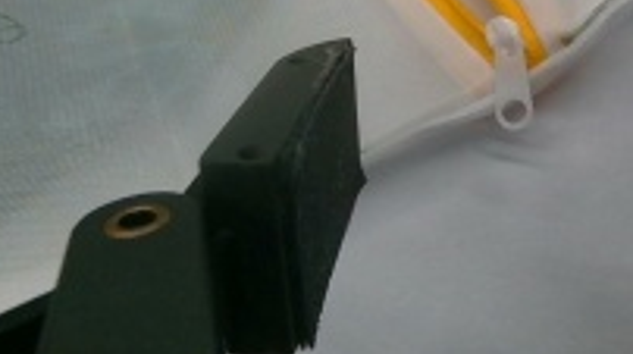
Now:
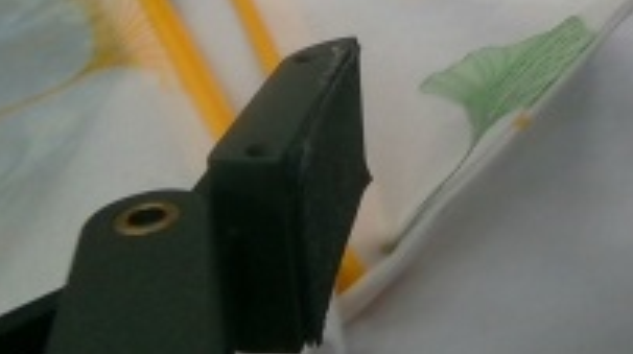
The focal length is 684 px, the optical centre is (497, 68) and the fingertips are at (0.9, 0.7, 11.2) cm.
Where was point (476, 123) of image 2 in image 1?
out of view
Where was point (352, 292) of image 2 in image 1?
[537, 71]
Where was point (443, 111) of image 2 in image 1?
out of view
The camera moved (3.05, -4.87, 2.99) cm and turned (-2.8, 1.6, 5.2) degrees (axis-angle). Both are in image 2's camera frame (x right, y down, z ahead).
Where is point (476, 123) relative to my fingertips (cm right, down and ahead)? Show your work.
Match in image 1: out of view, so can't triangulate
Depth by eye ≈ 14.6 cm
Right of the camera = (x - centre x) · depth / focal length = (476 - 497) · 14.6 / 684 = -0.4 cm
Down from the camera = (y - centre y) · depth / focal length = (123 - 68) · 14.6 / 684 = 1.2 cm
From the fingertips = (right, down, depth) - fingertips = (-0.4, 1.2, 14.6) - (0.9, 0.7, 11.2) = (-1.3, 0.5, 3.4) cm
Would the fingertips close on that exact spot? no
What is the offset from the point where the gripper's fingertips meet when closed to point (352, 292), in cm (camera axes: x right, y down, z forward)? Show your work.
Match in image 1: (537, 71)
Lens distortion: small
Corrected for the turn = (537, 71) rotated by (2.8, -1.6, -5.2) degrees = (517, 35)
Parallax in y = 35 - 292 = -257 px
Pixels from centre = 35 - 68 = -33 px
Depth = (focal length · move down - pixels from centre · move ahead) / parallax = (684 · (-4.87) - (-33) · 2.99) / (-257) = (-3331.08 - (-98.67)) / (-257) = -3232.41 / (-257) = 12.6 cm
Right of the camera = (x - centre x) · depth / focal length = (352 - 497) · 12.6 / 684 = -2.7 cm
Down from the camera = (y - centre y) · depth / focal length = (292 - 68) · 12.6 / 684 = 4.1 cm
From the fingertips = (right, down, depth) - fingertips = (-2.7, 4.1, 12.6) - (0.9, 0.7, 11.2) = (-3.6, 3.4, 1.4) cm
Would the fingertips close on that exact spot? no
